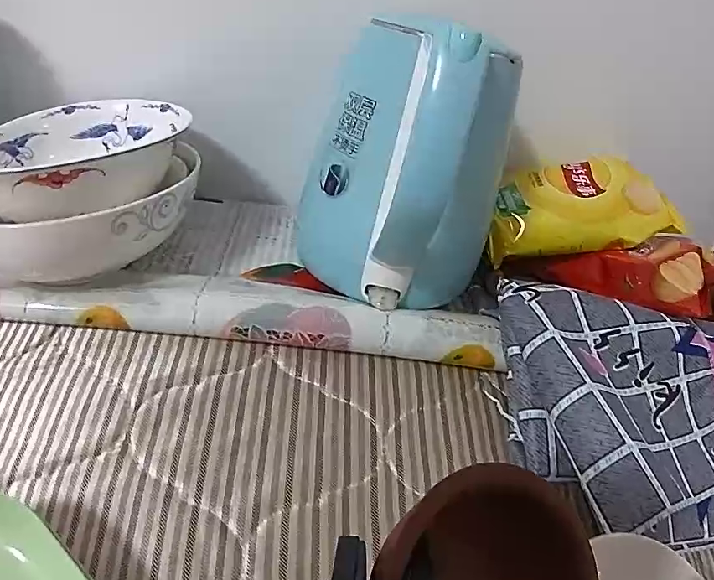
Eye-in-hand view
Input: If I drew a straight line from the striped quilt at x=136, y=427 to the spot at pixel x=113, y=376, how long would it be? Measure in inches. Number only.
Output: 1.7
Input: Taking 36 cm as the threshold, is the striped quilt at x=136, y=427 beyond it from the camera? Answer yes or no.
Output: No.
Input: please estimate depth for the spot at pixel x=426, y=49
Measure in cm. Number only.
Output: 27.7
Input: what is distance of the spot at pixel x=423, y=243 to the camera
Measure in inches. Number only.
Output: 11.6
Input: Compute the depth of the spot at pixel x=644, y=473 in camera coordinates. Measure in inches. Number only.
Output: 9.1
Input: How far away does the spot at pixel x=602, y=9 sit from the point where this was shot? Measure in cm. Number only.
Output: 38.2
